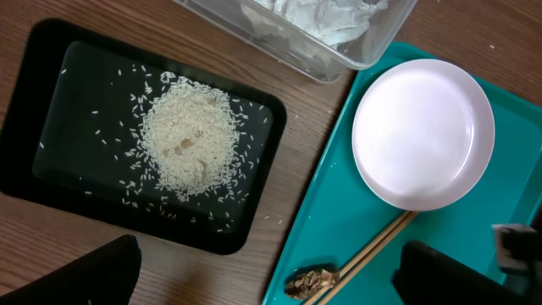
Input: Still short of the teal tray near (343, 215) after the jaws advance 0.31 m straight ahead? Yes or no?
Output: No.
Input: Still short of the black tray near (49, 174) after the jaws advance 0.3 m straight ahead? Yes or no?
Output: No.
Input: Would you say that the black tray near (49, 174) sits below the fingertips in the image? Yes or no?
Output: No.
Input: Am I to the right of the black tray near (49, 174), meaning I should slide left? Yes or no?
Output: Yes.
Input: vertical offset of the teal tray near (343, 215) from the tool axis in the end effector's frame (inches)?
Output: The TCP, moving up or down in gripper coordinates to center on the teal tray near (343, 215), needs to go 6.2 in down.
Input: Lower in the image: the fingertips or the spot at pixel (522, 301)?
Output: In the image, the spot at pixel (522, 301) appears lower than the fingertips.
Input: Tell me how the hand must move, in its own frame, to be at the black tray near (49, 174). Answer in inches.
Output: The gripper should go 10.1 in to the left, 3.5 in down and 7.9 in forward.
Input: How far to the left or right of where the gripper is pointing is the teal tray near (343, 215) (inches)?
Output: Best guess: 3.6 in to the right.
